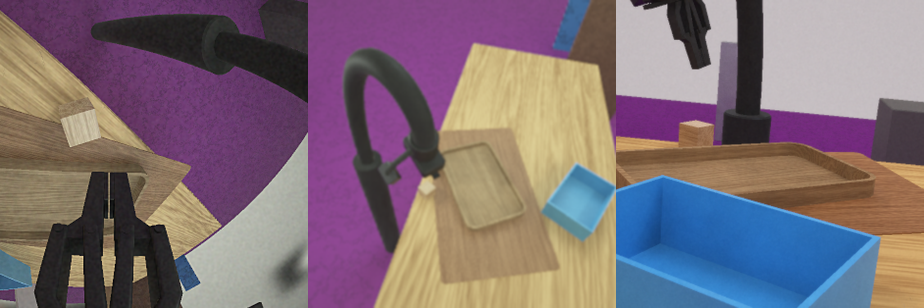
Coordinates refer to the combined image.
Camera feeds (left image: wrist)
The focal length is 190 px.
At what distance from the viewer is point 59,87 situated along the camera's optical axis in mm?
175

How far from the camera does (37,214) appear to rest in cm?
26.3

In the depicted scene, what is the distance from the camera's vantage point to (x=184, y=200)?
0.474 m

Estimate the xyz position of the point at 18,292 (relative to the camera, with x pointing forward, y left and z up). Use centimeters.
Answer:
(81.8, 88.5, -103.6)

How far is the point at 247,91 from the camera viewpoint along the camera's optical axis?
1.479 meters

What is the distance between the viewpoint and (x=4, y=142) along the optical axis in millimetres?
172

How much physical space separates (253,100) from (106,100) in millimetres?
1429

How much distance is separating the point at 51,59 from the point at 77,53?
699mm

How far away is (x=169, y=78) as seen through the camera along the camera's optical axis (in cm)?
103.0

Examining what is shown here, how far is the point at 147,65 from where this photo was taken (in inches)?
35.99

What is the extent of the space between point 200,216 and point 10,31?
0.677 metres

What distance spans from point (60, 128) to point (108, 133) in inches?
2.58

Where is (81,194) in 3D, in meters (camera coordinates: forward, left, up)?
(0.283, 0.116, -0.068)

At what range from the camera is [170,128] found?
126.9 cm
